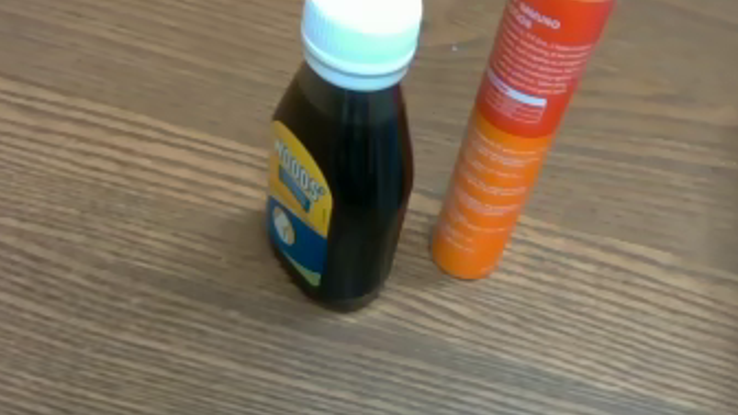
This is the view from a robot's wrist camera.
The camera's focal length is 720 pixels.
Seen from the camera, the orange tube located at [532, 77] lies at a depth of 20cm.
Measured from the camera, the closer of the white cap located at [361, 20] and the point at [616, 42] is the white cap located at [361, 20].
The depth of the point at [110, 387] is 22cm.
